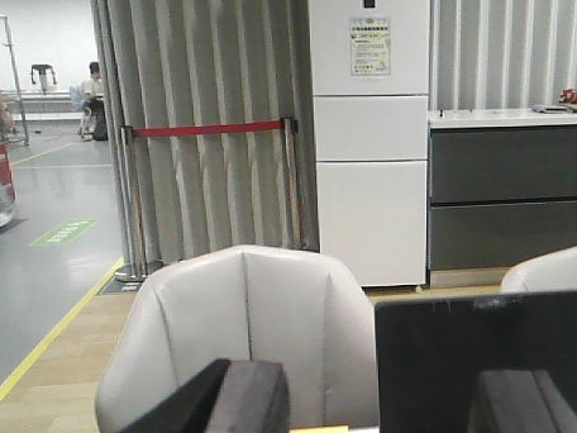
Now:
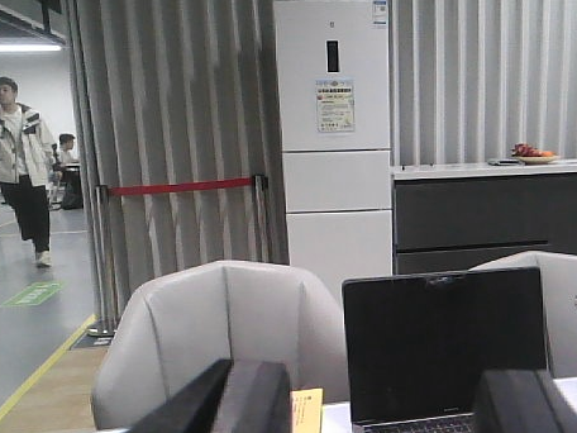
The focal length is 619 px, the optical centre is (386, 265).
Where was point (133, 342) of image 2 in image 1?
[142, 339]
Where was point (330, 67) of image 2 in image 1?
[366, 3]
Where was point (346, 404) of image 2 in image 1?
[375, 432]
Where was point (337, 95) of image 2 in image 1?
[372, 34]
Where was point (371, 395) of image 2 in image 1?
[405, 431]
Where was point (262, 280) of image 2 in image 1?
[285, 271]
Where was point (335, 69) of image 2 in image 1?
[371, 4]
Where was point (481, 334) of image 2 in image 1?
[536, 366]
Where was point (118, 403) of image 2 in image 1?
[124, 407]
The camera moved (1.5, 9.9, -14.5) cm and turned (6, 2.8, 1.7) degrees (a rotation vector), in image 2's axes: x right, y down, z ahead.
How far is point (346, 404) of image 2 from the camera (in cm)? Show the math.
Same point in image 1: (375, 432)
Lens distortion: small
Corrected for the turn = (375, 432) rotated by (-6, -2.8, -1.7) degrees = (350, 505)
Disparity in y = 505 − 404 = 101 px
Pixels from centre = 505 − 265 = 240 px
Depth = (focal length × move down − pixels from centre × move ahead) ÷ disparity = (619 × 9.9 − 240 × (-14.5)) ÷ 101 = (6128.1 − (-3480)) ÷ 101 = 9608.1 ÷ 101 = 95.1 cm
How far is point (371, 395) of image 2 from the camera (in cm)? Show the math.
Same point in image 1: (405, 431)
Lens distortion: small
Corrected for the turn = (405, 431) rotated by (-6, -2.8, -1.7) degrees = (381, 502)
Disparity in y = 502 − 395 = 107 px
Pixels from centre = 502 − 265 = 237 px
Depth = (focal length × move down − pixels from centre × move ahead) ÷ disparity = (619 × 9.9 − 237 × (-14.5)) ÷ 107 = (6128.1 − (-3436.5)) ÷ 107 = 9564.6 ÷ 107 = 89.4 cm
